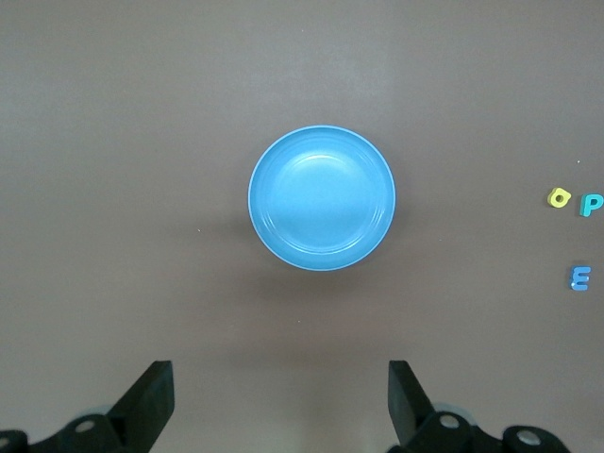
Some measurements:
- depth of the blue plate at pixel column 323, row 198
In centimetres, please. Format: JSON
- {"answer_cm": 50.6}
- How far off is pixel column 425, row 185 from whoever took this picture, in centimetres? Format: JSON
- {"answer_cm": 50.7}
- Pixel column 274, row 266 — depth, in centimetres? Format: JSON
- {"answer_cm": 53.6}
- camera to pixel column 142, row 135 distance pls
In centimetres, please. Format: JSON
- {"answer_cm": 49.4}
- I'd like to know the distance between pixel column 425, row 185 and pixel column 259, row 107. In centimetres, please. Format: JSON
- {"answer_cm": 25.0}
- What's the distance to pixel column 590, row 286 from the camera position, in centimetres? Format: JSON
- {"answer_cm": 54.0}
- Camera-to-pixel column 259, row 107 range, in centimetres? Format: JSON
- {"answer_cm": 48.5}
